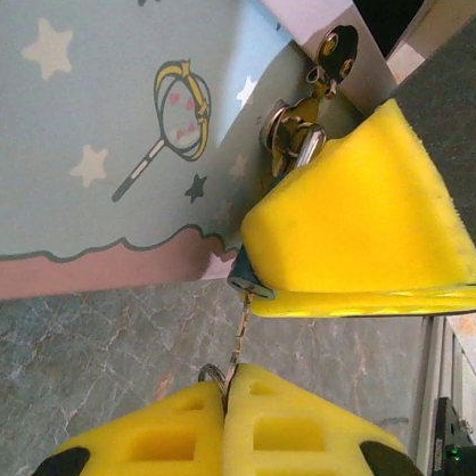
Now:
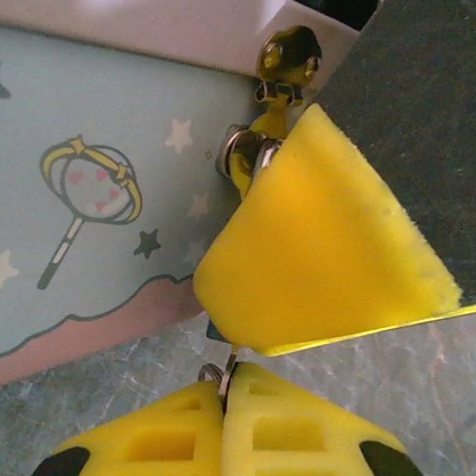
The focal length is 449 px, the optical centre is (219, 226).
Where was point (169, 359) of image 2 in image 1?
[143, 352]
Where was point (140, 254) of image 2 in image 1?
moved
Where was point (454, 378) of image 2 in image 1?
[372, 389]
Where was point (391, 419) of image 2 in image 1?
hidden
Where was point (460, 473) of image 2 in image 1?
hidden
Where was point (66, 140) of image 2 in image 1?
moved
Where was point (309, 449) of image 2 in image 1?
on the gripper
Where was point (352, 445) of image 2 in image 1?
on the gripper
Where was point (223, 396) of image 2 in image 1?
on the gripper
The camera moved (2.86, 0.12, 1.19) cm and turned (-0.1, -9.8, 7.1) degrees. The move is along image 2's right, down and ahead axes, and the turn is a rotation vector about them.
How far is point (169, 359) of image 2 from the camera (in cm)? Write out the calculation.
Match in image 1: (143, 352)
Lens distortion: small
With the camera's turn undone = (143, 352) rotated by (0.1, 9.8, -7.1) degrees = (236, 353)
Shift in x = 236 - 169 = 67 px
Pixels from centre = 236 - 219 = 17 px
Depth = (focal length × move right - pixels from centre × move ahead) / shift = (449 × 2.86 - 17 × 1.19) / 67 = (1284.14 - 20.23) / 67 = 1263.91 / 67 = 18.9 cm
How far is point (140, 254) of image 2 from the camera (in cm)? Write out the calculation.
Match in image 1: it moved, so can't triangulate
Depth ≈ 8.5 cm
